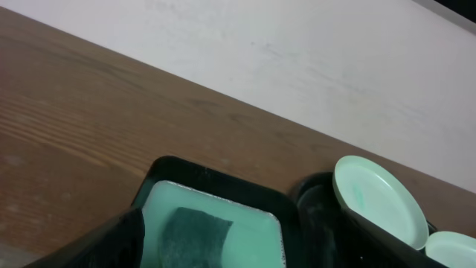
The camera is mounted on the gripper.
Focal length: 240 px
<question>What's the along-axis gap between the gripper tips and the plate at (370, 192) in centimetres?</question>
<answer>29.1</answer>
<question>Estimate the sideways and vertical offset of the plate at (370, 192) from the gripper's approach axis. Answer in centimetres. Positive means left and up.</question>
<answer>-24.9, -22.8</answer>
